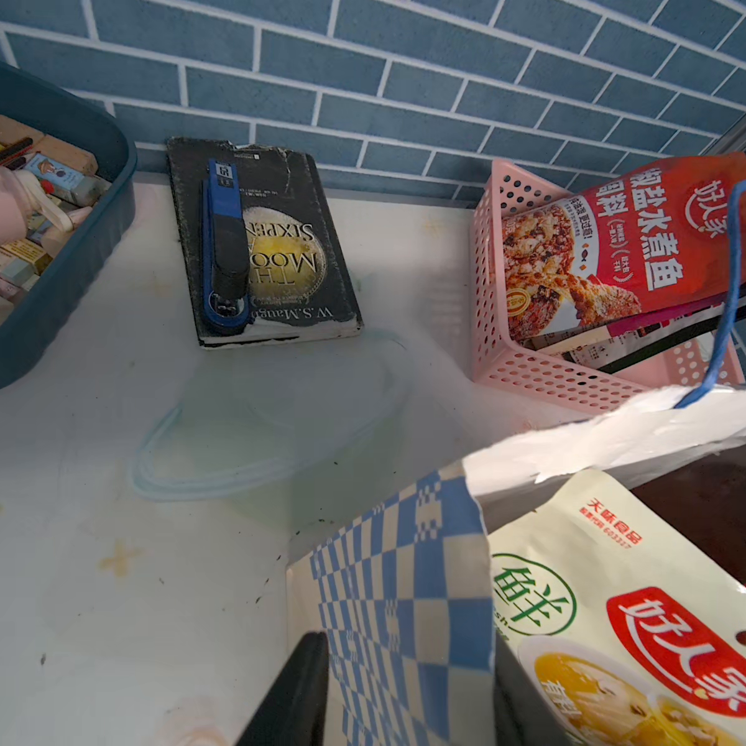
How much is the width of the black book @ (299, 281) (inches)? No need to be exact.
6 inches

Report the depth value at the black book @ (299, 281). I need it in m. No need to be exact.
0.40 meters

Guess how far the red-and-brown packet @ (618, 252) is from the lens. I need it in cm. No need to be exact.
42 centimeters

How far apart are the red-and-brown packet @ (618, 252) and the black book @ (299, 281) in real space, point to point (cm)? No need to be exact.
32 centimeters

